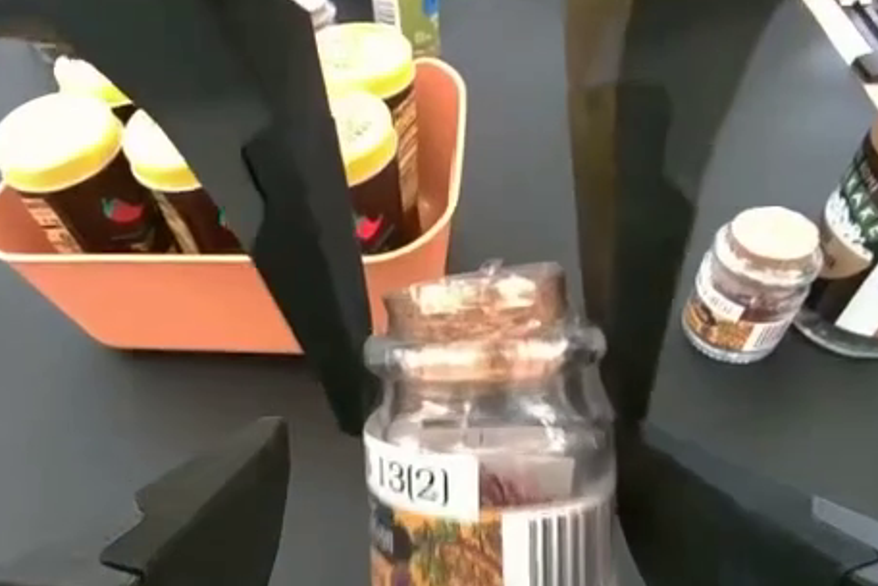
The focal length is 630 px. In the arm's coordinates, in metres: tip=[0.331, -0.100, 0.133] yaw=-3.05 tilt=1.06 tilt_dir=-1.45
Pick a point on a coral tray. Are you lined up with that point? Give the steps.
Coral tray: pixel (208, 301)
Going straight down, the gripper lands at: (442, 453)
Gap right in the image ≈ -0.088 m
Gap up in the image ≈ 0.126 m
Image right, in the arm's axes = (cos(yaw), sin(yaw)) = (cos(-3.05), sin(-3.05)) = (-0.996, -0.091)
Image up, in the arm's axes = (-sin(yaw), cos(yaw)) = (0.091, -0.996)
Move = gap right × image right + gap up × image up = -0.088 × (-0.996, -0.091) + 0.126 × (0.091, -0.996) = (0.099, -0.117) m
New position = tip + move = (0.331, -0.100) + (0.099, -0.117) = (0.430, -0.217) m
Length of the move = √(0.099² + (-0.117)²) = 0.153 m
Lined up (within 0.02 m)? 0.153 ≥ 0.02, so no
